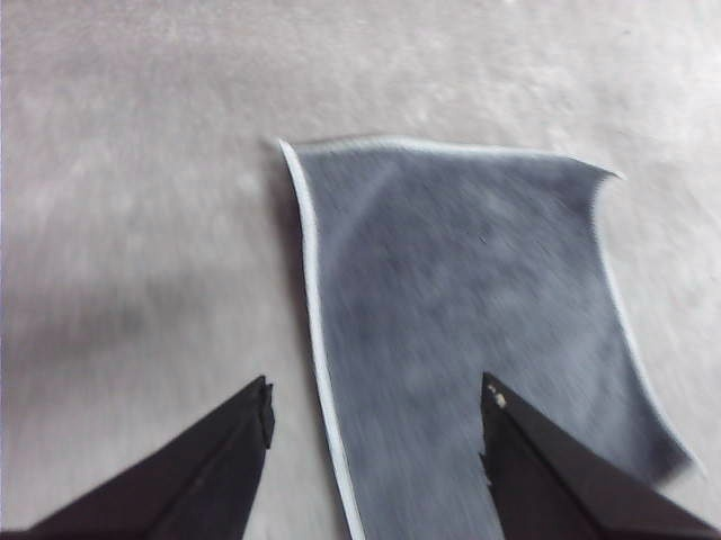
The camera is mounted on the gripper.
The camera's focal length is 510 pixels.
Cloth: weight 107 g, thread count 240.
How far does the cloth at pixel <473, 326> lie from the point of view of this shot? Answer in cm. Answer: 28 cm.
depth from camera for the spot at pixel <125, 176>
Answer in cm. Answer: 19 cm.
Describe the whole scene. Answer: A dark grey-blue cloth with a pale edge lies on a mottled grey surface. Two black gripper fingers reach in from the bottom corners, and soft spots of light dapple the view.
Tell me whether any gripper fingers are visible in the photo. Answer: Yes, two black gripper fingers are visible at the bottom of the photo.
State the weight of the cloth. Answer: 107 g
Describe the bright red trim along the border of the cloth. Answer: The trim along the border of the cloth is not red; it is pale, whitish grey.
